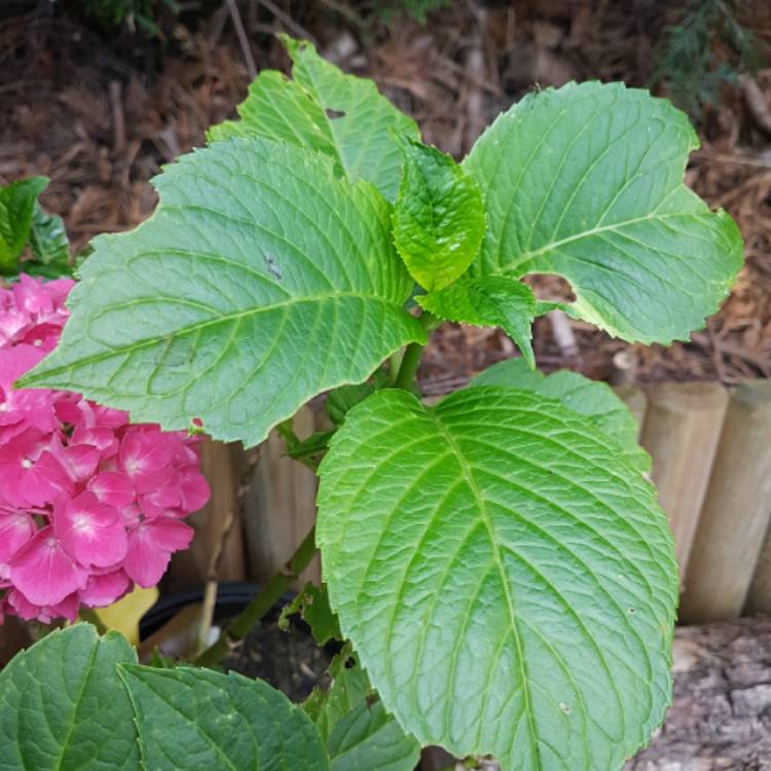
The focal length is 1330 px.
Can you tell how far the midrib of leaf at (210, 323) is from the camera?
About 473 millimetres

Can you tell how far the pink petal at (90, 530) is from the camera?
About 519 millimetres

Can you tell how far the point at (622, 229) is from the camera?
About 552 millimetres

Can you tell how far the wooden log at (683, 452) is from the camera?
About 872 millimetres

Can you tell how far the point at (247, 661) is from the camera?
About 819 millimetres

